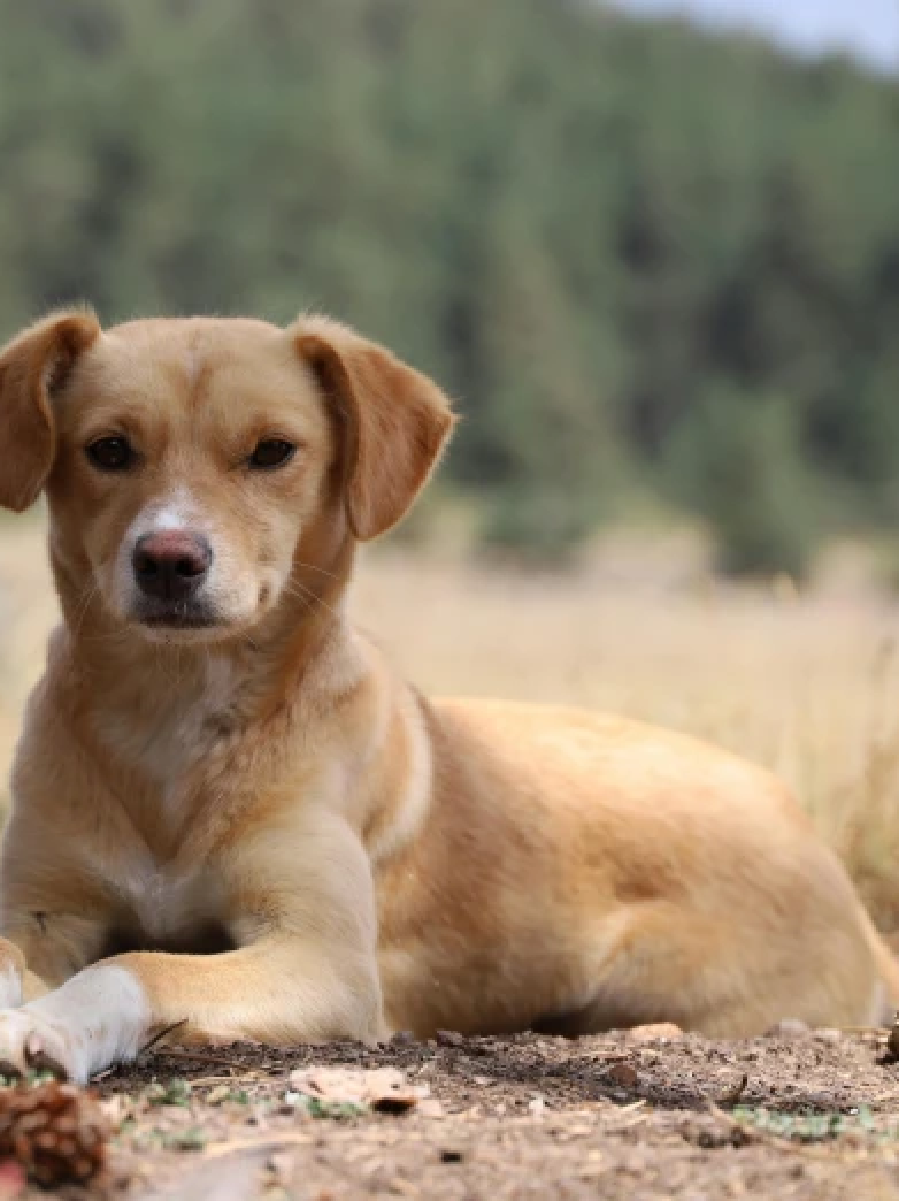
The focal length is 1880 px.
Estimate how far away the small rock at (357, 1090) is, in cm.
284.0
